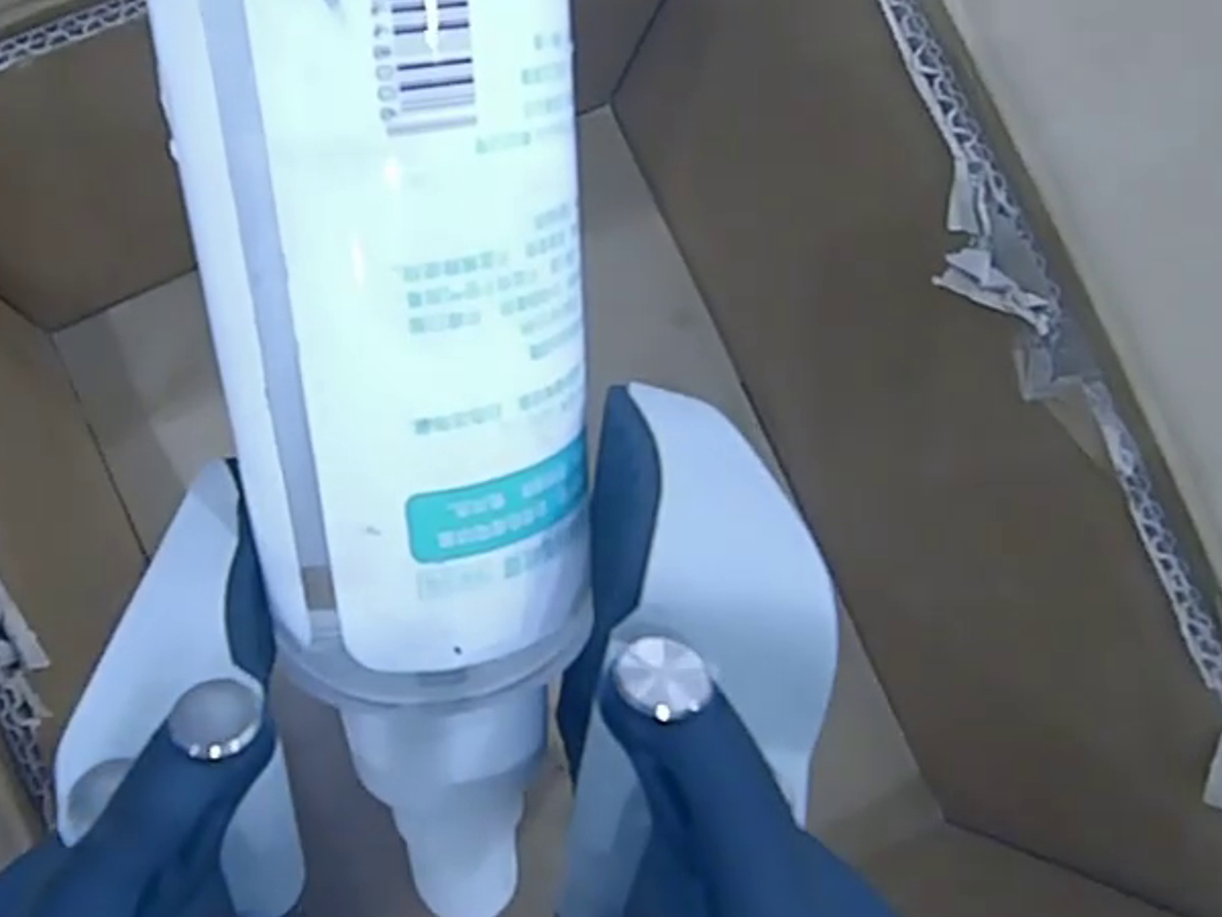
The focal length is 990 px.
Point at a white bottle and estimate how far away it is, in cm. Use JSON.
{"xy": [375, 164], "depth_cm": 8.3}
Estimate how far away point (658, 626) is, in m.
0.09
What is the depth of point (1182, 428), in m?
0.19
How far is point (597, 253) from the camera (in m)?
0.35
